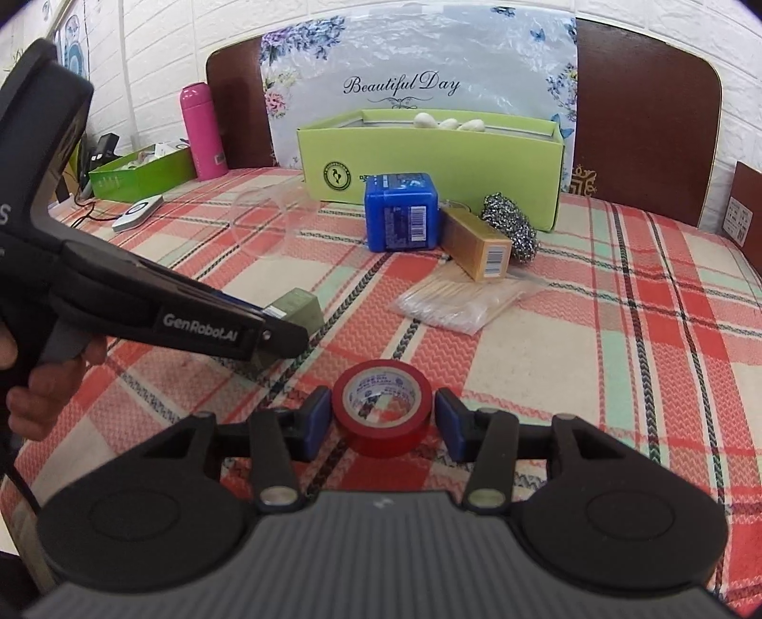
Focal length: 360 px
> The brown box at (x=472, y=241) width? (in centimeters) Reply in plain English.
It's about 3.8 centimeters across.
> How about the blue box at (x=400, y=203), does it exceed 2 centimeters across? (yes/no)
Yes
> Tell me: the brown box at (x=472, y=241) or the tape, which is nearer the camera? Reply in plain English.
The tape is nearer the lens.
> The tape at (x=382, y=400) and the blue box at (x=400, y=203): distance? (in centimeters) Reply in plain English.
approx 16.9 centimeters
